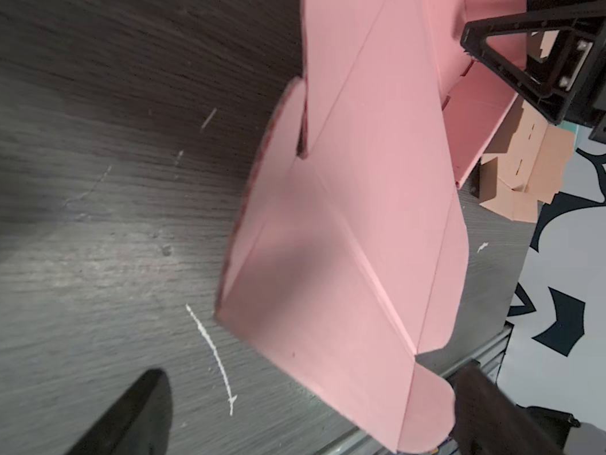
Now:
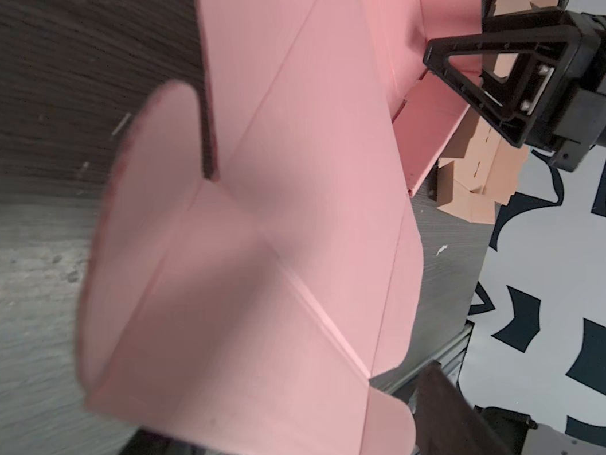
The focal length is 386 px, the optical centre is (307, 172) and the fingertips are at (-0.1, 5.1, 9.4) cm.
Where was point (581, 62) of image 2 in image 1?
out of view
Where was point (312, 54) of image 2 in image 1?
[384, 56]
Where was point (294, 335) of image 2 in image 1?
[355, 299]
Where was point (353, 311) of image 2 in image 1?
[404, 287]
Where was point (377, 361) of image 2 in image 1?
[423, 339]
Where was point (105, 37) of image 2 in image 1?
[199, 42]
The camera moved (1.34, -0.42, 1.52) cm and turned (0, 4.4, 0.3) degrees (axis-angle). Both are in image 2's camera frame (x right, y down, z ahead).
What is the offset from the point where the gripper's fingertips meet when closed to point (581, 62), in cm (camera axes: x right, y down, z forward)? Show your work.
Same point in image 1: out of view, so can't triangulate
Estimated depth ~ 19.8 cm
Right of the camera ~ 14.0 cm
Down from the camera ~ -5.3 cm
Offset = (right, down, depth) - fingertips = (14.0, -5.3, 19.8) - (-0.1, 5.1, 9.4) = (14.1, -10.4, 10.4) cm
Is that point where the fingertips would close? no
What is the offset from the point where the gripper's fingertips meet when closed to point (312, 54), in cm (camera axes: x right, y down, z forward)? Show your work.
Same point in image 1: (384, 56)
Lens distortion: small
Corrected for the turn = (384, 56) rotated by (0, -4.4, -0.3) degrees = (353, 57)
Disparity in x = 353 - 312 = 41 px
Pixels from centre = 353 - 307 = 46 px
Depth = (focal length * move right - pixels from centre * move ahead) / disparity = (386 * 1.34 - 46 * 1.52) / 41 = (517.24 - 69.92) / 41 = 447.32 / 41 = 10.9 cm
Right of the camera ~ 0.1 cm
Down from the camera ~ -3.1 cm
Offset = (right, down, depth) - fingertips = (0.1, -3.1, 10.9) - (-0.1, 5.1, 9.4) = (0.2, -8.2, 1.5) cm
Is that point where the fingertips would close? no
